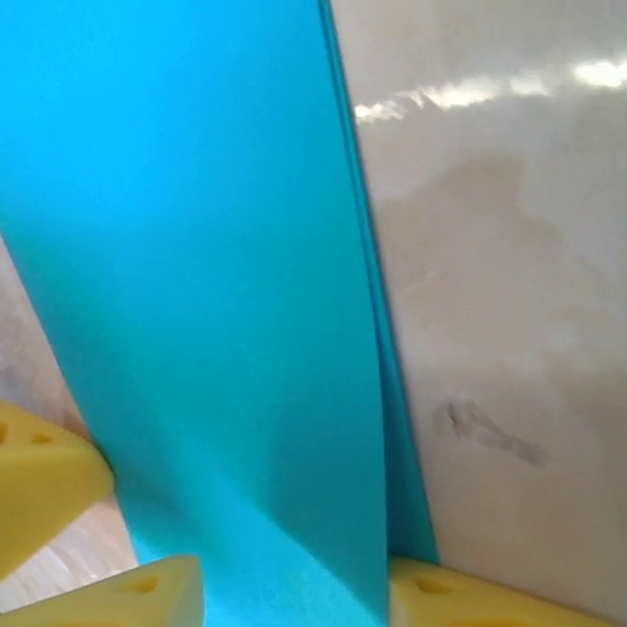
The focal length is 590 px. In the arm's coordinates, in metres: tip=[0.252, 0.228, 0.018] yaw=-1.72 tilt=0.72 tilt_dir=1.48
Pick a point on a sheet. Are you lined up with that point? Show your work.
Sheet: at (211, 297)
Where the gripper would land if it went straight down: (322, 551)
Offset right in the image ≈ -0.023 m
Offset up in the image ≈ 0.040 m
Image right, in the arm's axes = (cos(yaw), sin(yaw)) = (cos(-1.72), sin(-1.72)) = (-0.149, -0.989)
Image up, in the arm's axes = (-sin(yaw), cos(yaw)) = (0.989, -0.149)
Move = offset right × image right + offset up × image up = -0.023 × (-0.149, -0.989) + 0.040 × (0.989, -0.149) = (0.043, 0.017) m
Target = tip + move = (0.252, 0.228) + (0.043, 0.017) = (0.295, 0.245) m
Distance to move = √(0.043² + 0.017²) = 0.046 m
Lined up (within 0.02 m)? 0.046 ≥ 0.02, so no
